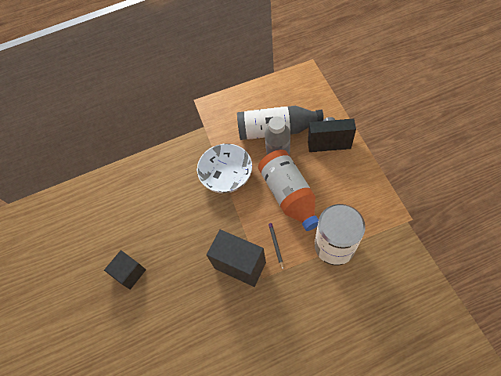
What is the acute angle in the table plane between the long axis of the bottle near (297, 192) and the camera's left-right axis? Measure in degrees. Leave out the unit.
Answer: 64
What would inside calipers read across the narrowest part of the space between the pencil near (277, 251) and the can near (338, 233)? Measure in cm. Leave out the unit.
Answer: 6
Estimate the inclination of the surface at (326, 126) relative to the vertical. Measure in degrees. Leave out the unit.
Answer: 90
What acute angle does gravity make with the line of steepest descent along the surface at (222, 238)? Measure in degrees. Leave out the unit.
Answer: 90
